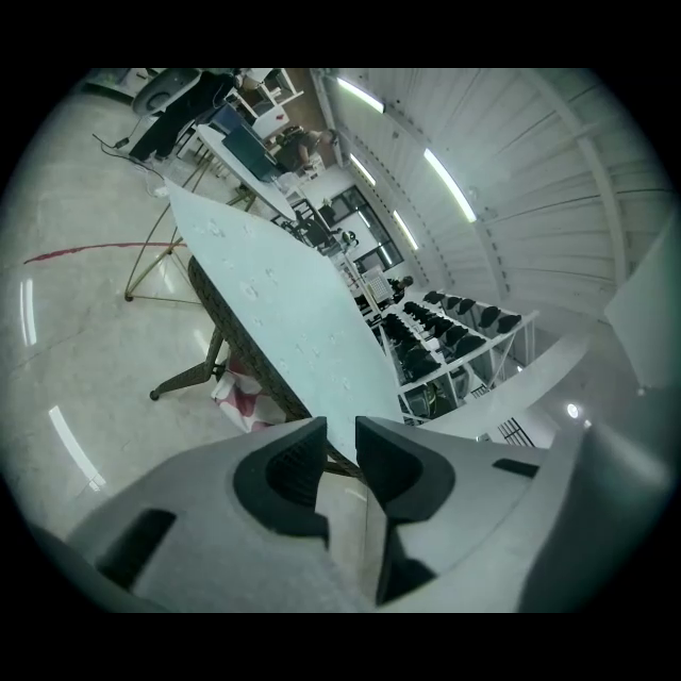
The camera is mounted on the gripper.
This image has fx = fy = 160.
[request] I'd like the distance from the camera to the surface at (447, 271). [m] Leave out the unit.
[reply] 3.69
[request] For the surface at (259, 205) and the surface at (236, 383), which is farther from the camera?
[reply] surface at (259, 205)
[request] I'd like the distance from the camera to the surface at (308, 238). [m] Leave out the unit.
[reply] 2.12
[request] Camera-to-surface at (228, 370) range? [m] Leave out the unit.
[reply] 0.35
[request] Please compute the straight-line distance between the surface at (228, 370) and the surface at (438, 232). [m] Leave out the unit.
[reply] 4.51
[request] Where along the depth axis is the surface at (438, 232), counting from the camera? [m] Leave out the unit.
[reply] 3.01
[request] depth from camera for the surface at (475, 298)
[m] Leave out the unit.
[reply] 3.06
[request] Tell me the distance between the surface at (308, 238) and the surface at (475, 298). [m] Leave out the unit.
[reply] 3.78
